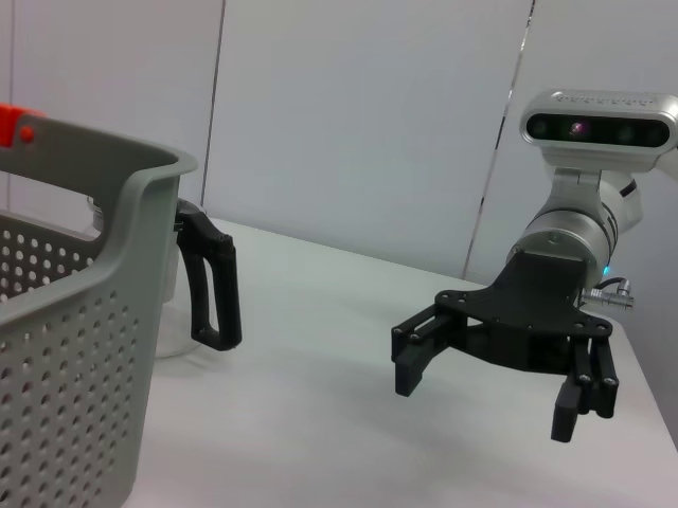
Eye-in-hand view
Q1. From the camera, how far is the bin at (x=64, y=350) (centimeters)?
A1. Roughly 25.2 cm.

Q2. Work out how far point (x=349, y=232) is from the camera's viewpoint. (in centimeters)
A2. It's about 91.0 cm away.

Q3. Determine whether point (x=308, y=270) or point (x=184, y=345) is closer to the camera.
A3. Point (x=184, y=345) is nearer the lens.

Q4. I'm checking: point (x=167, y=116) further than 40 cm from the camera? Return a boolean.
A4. true

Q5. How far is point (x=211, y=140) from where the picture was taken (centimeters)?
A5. Maybe 91.3 cm.

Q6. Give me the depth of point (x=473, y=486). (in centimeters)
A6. Around 42.9 cm.

